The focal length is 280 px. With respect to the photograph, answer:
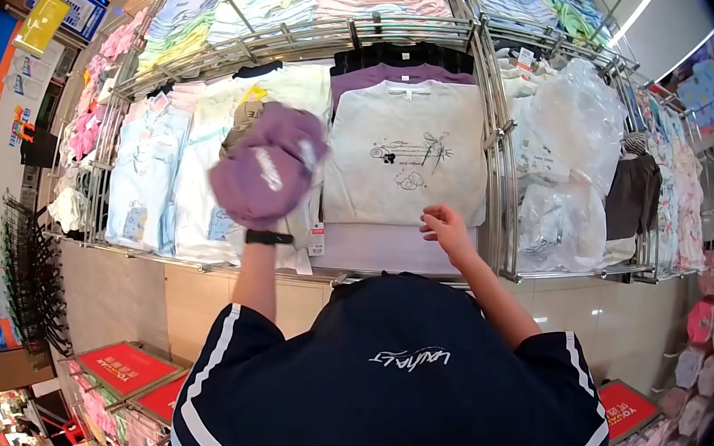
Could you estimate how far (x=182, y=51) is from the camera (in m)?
0.85

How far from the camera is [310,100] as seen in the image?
78.0 centimetres

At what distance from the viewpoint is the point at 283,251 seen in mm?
714

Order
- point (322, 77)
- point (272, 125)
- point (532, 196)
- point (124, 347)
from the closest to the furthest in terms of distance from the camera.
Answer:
1. point (272, 125)
2. point (532, 196)
3. point (322, 77)
4. point (124, 347)

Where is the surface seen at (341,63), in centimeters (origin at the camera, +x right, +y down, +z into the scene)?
(-4.2, -52.0, 79.6)

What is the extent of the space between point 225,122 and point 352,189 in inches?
19.55

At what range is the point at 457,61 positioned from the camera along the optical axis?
2.405ft

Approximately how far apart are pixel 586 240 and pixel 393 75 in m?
0.77

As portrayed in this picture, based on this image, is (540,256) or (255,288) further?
(540,256)

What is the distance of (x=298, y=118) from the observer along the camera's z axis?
42.9 cm

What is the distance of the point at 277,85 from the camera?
0.81 m

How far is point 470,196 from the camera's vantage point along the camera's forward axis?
26.70 inches

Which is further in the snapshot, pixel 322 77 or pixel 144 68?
pixel 144 68

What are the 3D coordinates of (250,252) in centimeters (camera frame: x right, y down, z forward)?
(-18.2, 5.1, 44.8)

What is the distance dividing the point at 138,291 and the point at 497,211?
2492 millimetres

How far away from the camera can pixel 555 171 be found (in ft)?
2.15

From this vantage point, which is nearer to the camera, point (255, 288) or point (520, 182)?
point (255, 288)

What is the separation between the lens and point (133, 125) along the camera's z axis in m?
0.90

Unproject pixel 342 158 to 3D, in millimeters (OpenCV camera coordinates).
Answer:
(-40, -180, 767)

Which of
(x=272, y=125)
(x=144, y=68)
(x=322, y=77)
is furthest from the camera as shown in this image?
(x=144, y=68)

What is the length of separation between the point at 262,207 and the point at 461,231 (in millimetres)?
346

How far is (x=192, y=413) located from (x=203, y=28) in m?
1.32

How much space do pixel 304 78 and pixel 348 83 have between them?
0.493ft
